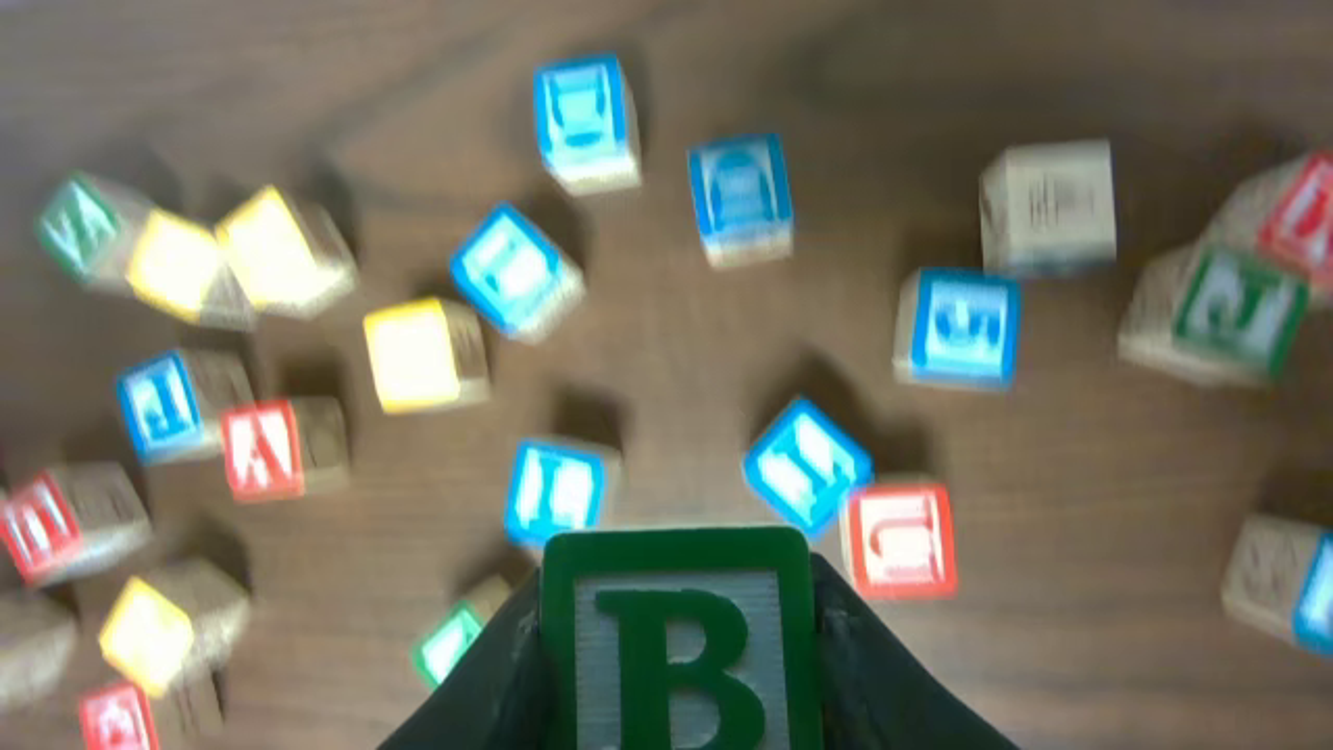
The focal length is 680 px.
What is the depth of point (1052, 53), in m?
0.23
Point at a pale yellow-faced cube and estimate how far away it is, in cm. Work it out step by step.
Position in the image: (284, 246)
Edges: (250, 200), (321, 308)
Apparent span = √((321 - 250)² + (308 - 200)²) = 129 px
Real span ≈ 4.7 cm
Distance from the camera = focal length · real span / apparent span = 680 · 4.7 / 129 = 24.8 cm
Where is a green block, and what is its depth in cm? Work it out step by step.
Position in the image: (677, 607)
Edges: (545, 645), (813, 637)
Apparent span = √((813 - 545)² + (645 - 637)²) = 268 px
Real span ≈ 3.0 cm
Distance from the camera = focal length · real span / apparent span = 680 · 3.0 / 268 = 7.6 cm
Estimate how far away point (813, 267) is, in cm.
24.1
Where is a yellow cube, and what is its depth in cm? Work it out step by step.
Position in the image: (423, 334)
Edges: (371, 366), (481, 344)
Apparent span = √((481 - 371)² + (366 - 344)²) = 112 px
Real span ≈ 3.9 cm
Distance from the camera = focal length · real span / apparent span = 680 · 3.9 / 112 = 23.7 cm
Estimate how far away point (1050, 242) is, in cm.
20.1
